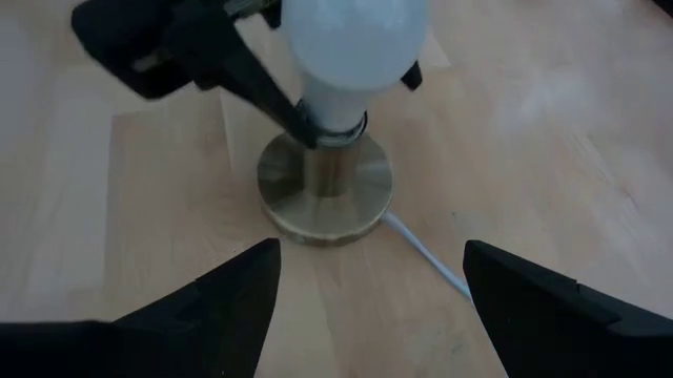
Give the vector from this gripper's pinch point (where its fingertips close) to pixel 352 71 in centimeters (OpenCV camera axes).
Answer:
(-0.5, -6.6, 2.8)

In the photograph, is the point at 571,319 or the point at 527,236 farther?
the point at 527,236

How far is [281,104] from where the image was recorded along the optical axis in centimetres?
16.8

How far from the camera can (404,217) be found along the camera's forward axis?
0.252m

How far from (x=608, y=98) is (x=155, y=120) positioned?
1.365 ft

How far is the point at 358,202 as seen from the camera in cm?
24.4

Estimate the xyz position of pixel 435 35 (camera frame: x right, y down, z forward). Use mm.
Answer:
(101, -162, 355)

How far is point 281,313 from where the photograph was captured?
21.5cm

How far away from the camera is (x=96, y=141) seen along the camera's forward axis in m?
0.265

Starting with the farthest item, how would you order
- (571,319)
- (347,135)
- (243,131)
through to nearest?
1. (243,131)
2. (347,135)
3. (571,319)

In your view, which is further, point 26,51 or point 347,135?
point 26,51

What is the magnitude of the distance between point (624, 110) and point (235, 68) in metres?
0.360

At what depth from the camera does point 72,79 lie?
0.293 meters

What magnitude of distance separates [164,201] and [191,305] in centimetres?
20.7

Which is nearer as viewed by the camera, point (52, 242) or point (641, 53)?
point (52, 242)

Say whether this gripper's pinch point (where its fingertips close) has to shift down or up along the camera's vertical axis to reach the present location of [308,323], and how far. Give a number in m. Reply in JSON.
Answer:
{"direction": "down", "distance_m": 0.065}

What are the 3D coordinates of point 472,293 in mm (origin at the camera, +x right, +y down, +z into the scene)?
(39, 30, 100)

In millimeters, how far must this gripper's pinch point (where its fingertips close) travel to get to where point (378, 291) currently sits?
127

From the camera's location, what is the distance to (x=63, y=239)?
8.91 inches

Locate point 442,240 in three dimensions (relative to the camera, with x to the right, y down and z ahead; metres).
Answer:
(0.074, 0.036, 0.246)

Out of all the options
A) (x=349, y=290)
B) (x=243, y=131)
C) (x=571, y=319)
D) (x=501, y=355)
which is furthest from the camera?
(x=243, y=131)

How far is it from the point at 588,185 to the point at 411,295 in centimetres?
18.1

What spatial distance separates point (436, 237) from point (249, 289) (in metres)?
0.191

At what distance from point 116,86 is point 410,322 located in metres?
0.305

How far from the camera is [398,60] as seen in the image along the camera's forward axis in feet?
0.447

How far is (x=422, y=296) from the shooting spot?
226mm

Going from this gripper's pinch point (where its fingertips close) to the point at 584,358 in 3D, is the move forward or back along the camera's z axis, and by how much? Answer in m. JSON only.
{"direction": "back", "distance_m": 0.048}
